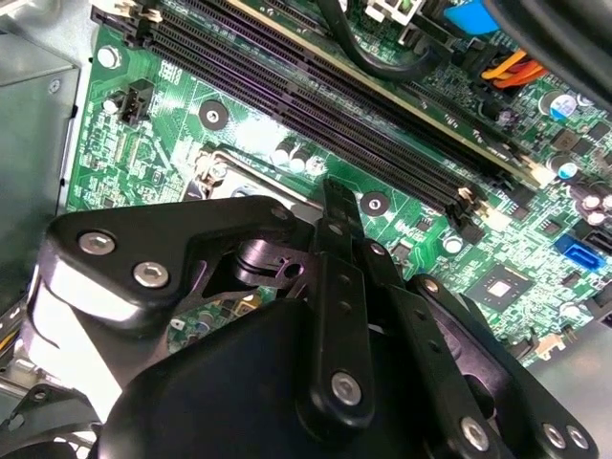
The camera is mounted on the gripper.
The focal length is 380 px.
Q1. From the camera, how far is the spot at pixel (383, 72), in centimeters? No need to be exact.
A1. 10

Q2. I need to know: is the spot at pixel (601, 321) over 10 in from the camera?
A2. No.

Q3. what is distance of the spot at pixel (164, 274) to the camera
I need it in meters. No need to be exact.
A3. 0.07

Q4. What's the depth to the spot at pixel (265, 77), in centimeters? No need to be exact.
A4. 14

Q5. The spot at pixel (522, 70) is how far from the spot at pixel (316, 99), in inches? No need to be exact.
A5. 3

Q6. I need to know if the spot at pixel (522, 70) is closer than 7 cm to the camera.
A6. No.

